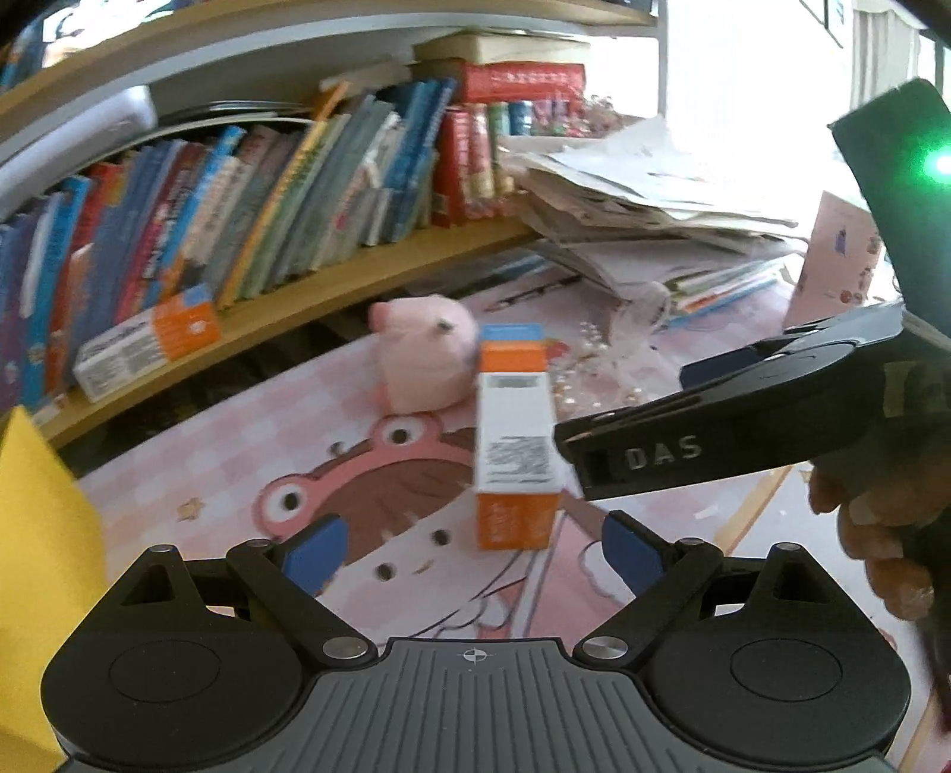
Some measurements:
> 53 millimeters: is the pink plush toy wider than that?
yes
> Give me the range from the camera to the pink plush toy.
It's about 275 millimeters away.
